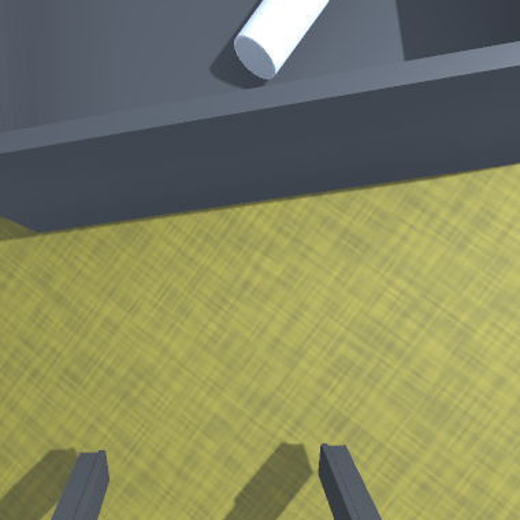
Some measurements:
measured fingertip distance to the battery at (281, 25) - 0.146 m
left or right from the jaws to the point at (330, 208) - right
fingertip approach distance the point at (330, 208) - 0.046 m
